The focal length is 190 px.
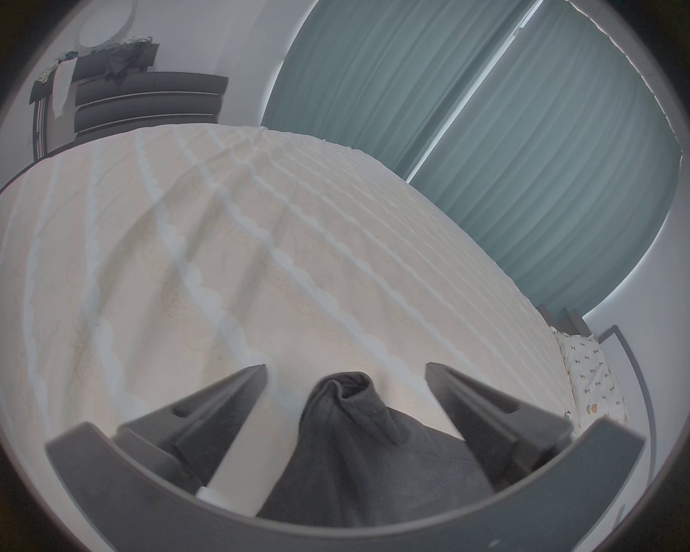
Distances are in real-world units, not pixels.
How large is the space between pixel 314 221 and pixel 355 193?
19.0 cm

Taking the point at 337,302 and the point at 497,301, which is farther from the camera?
the point at 497,301

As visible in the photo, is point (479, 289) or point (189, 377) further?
point (479, 289)

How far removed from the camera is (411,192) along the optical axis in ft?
2.466

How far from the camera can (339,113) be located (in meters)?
1.159

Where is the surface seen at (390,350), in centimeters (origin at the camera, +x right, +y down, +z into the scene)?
(4.1, 6.7, 15.7)

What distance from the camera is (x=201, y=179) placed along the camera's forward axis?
0.579ft

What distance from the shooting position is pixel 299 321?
13.5cm

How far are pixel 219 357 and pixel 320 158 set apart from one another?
50.8 cm

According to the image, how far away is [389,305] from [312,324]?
0.092m

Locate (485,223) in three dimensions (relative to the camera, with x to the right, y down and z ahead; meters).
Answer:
(0.943, -0.349, 1.034)

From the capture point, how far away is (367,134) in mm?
1146

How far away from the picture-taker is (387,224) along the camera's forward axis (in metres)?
0.342

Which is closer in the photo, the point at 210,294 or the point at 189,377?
the point at 189,377

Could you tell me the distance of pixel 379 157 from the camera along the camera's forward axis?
1.185 m

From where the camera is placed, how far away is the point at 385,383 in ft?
0.435

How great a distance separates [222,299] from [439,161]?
4.498 feet

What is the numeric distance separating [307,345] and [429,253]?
0.319m

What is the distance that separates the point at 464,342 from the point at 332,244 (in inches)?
8.70

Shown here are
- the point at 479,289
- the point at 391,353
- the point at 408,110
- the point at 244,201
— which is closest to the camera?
the point at 391,353

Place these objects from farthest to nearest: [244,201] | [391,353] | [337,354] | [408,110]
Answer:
[408,110] > [244,201] > [391,353] > [337,354]

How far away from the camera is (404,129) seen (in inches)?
39.72

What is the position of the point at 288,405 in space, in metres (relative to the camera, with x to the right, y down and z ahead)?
(-0.033, 0.077, 0.094)
